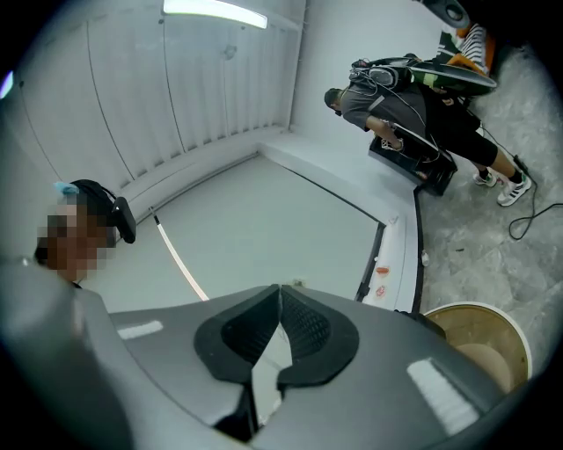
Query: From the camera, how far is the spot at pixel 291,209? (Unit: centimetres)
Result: Approximately 138.7 centimetres.
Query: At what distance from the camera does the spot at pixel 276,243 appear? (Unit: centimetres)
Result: Approximately 111.6 centimetres.
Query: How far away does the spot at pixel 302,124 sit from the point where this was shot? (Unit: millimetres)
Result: Approximately 2290 millimetres.
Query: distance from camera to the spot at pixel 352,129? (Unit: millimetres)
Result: Approximately 1815 millimetres.
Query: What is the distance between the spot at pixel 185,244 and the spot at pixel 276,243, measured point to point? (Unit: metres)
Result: Approximately 0.812 metres.
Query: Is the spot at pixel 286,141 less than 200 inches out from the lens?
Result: Yes.
